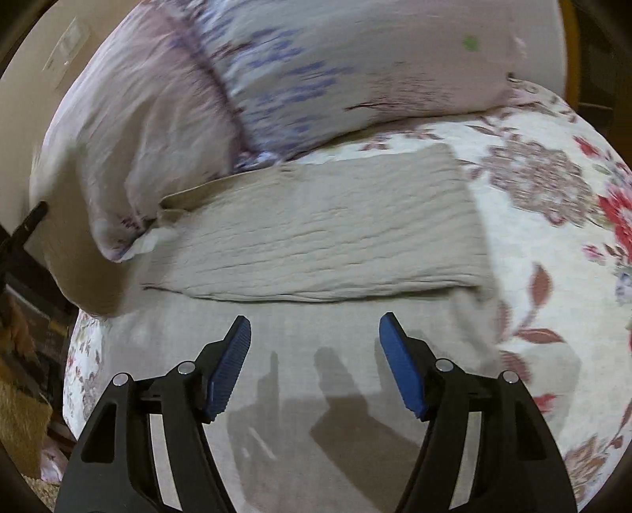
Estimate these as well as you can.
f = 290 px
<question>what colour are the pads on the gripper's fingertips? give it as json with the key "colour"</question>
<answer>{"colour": "blue"}</answer>
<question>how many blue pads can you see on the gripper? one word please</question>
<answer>two</answer>
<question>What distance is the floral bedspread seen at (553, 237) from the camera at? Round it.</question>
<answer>The floral bedspread seen at (553, 237) sits about 16 cm away.</answer>
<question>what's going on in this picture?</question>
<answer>two black gripper fingers with blue pads are held over a bed with a folded beige cloth, a floral cover and a couple of pillows on it.</answer>
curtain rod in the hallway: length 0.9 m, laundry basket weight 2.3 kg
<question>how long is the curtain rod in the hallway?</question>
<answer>0.9 m long</answer>
